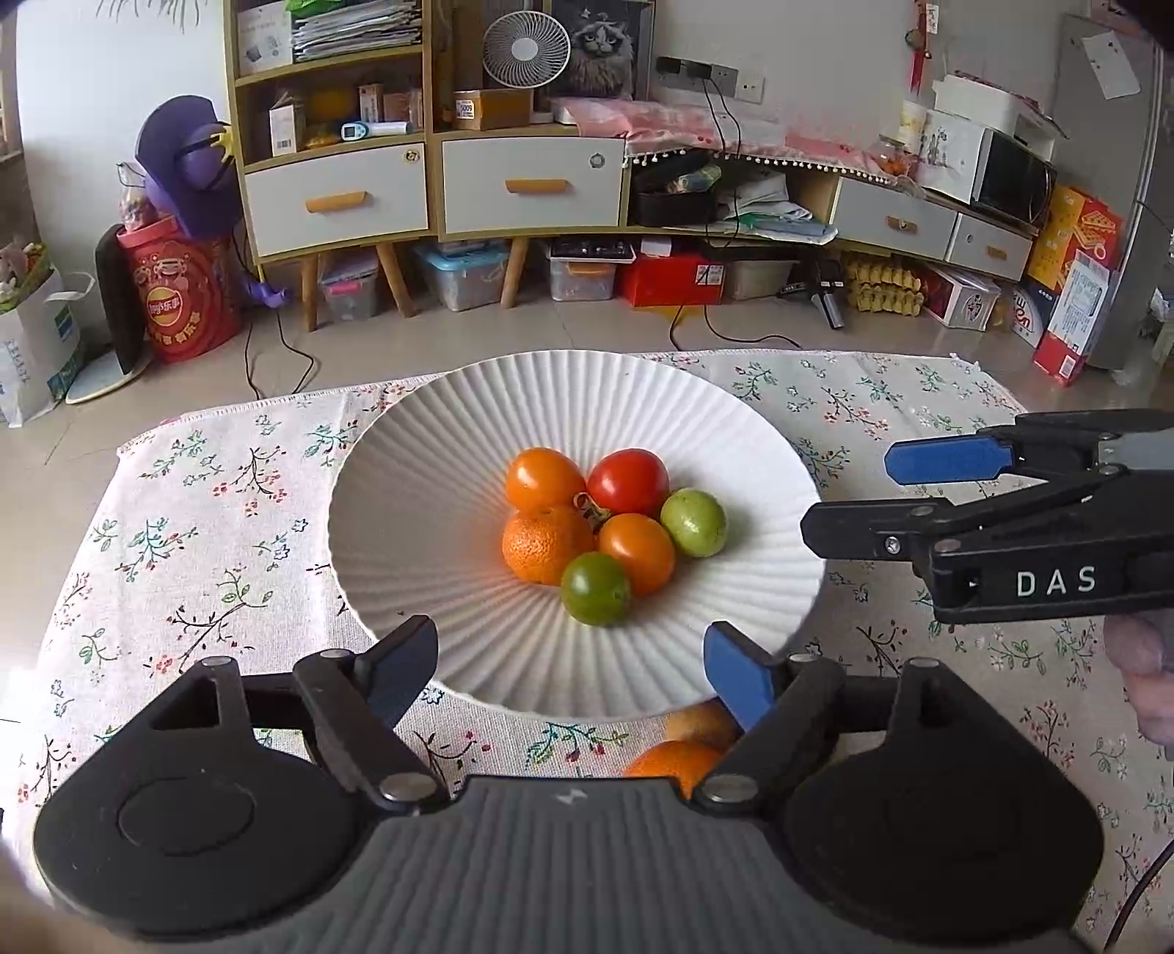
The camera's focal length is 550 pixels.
Would you advise leaving a smaller empty area for the red bucket at 181,276 than for the piled fruit at 601,538 on a desk?
=> no
Photographed from the same distance, which would take up fewer pixels in the image, the red bucket at 181,276 or the piled fruit at 601,538?
=> the piled fruit
